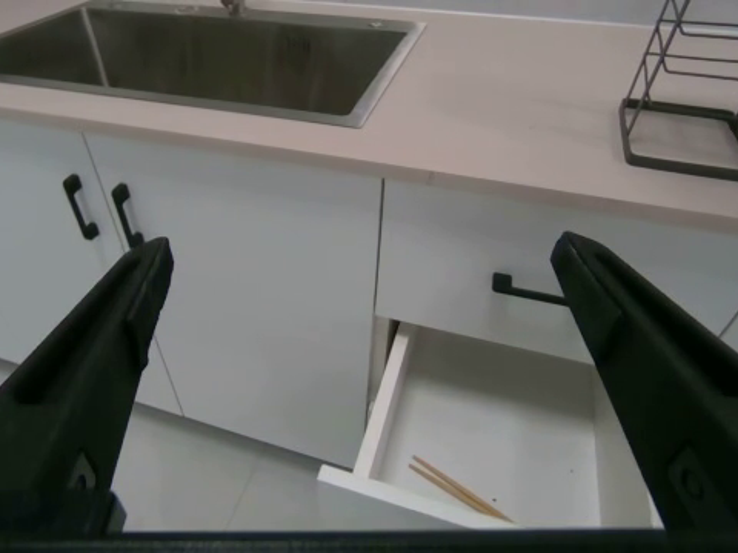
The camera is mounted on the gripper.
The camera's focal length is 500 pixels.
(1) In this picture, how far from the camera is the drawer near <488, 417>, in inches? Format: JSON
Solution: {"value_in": 29.5}
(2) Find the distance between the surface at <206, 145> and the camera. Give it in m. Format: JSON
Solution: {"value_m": 0.528}
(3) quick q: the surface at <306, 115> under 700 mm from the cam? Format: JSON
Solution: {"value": true}
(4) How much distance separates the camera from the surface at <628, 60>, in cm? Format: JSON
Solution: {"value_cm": 76.5}
